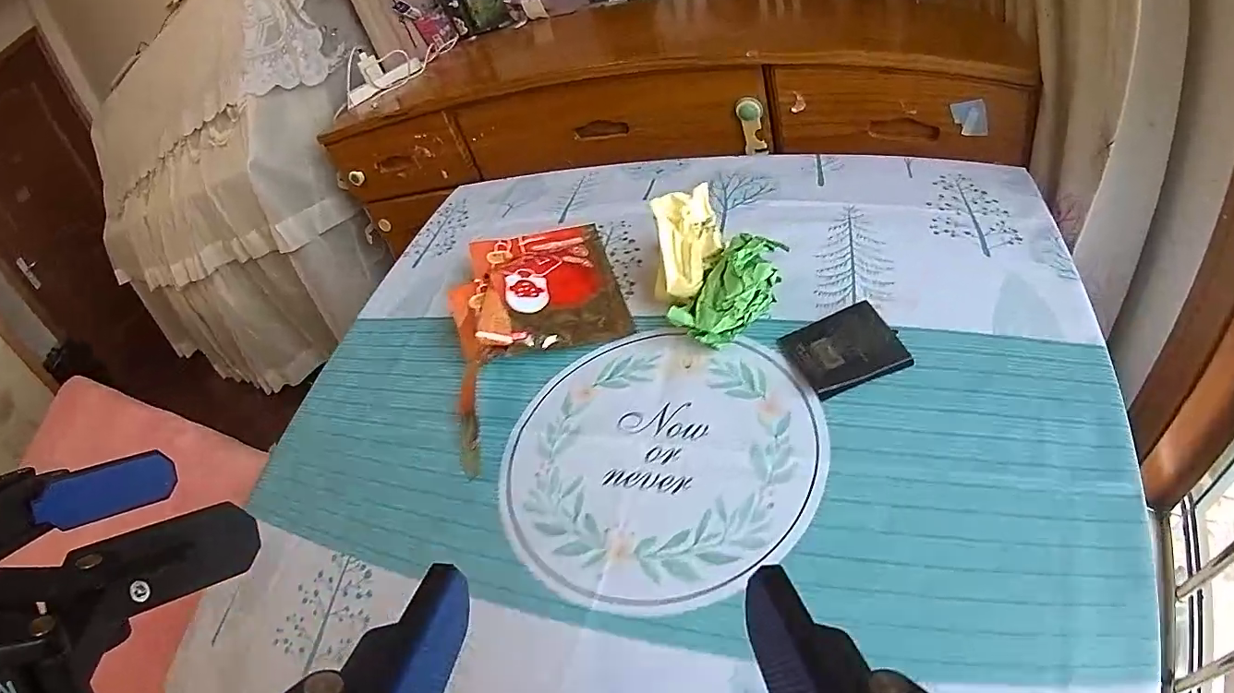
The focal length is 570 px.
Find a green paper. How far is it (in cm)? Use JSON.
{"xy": [739, 292], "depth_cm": 35.3}
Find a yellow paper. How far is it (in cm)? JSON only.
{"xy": [687, 225], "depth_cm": 37.7}
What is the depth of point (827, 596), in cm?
26.6
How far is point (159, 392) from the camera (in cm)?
202.0
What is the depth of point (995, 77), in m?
0.441
